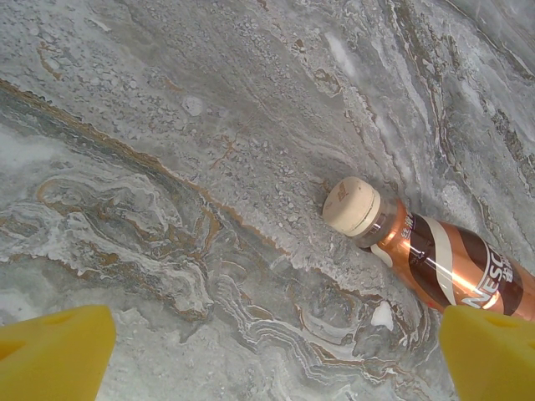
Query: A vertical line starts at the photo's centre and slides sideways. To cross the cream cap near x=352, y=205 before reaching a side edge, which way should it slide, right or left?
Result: Right.
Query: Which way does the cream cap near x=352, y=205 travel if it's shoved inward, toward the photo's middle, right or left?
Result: Left.
